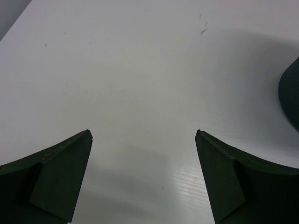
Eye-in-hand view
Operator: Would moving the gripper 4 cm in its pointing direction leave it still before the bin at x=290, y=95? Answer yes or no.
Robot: Yes
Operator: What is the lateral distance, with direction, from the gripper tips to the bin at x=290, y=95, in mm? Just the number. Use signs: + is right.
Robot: +205
